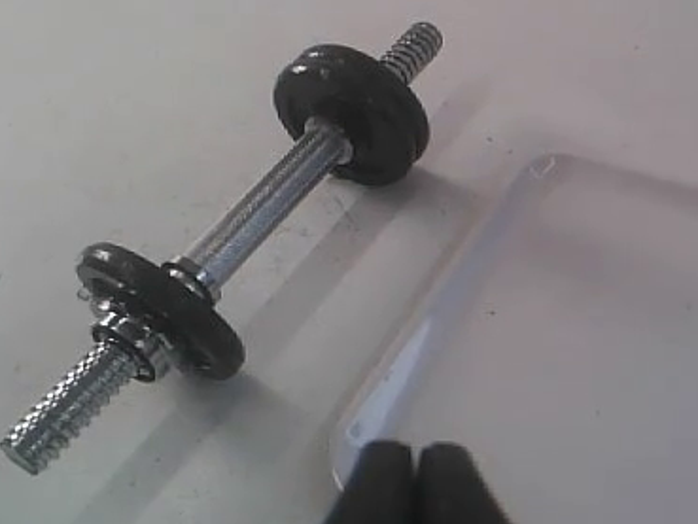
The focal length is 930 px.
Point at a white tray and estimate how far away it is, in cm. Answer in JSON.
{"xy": [627, 339], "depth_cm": 45.7}
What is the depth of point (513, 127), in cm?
57.6
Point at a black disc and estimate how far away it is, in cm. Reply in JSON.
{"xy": [337, 84], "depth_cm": 48.8}
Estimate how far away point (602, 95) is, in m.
0.591
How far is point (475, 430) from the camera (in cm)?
42.9
